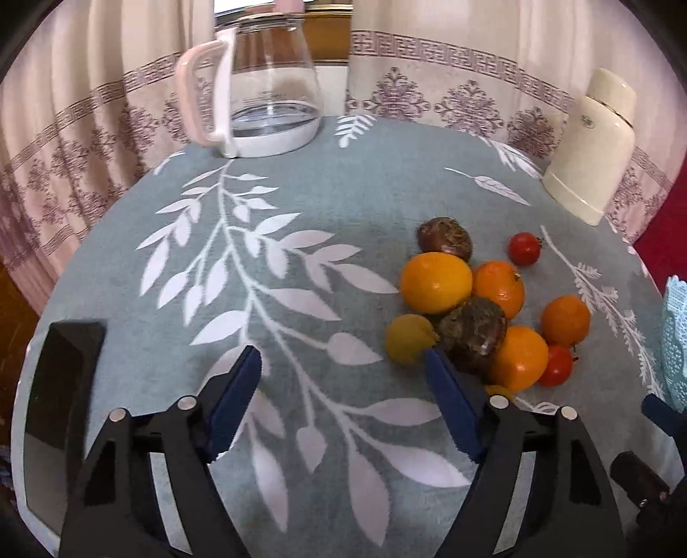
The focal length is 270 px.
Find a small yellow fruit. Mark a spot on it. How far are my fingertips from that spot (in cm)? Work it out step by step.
Where the fingertips would meet: at (340, 350), depth ≈ 13.1 cm
Small yellow fruit: at (411, 334), depth ≈ 12.3 cm
Forward = object depth − fingertip depth = 12.3 − 13.1 = -0.8 cm
Right of the fingertips ≈ 3.4 cm
Down from the fingertips ≈ -0.9 cm
Total distance = √(forward² + right² + down²) = √((-0.8)² + 3.4² + (-0.9)²) = 3.6 cm
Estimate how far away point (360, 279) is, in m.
0.17
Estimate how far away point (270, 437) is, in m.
0.10
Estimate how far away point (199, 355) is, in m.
0.13
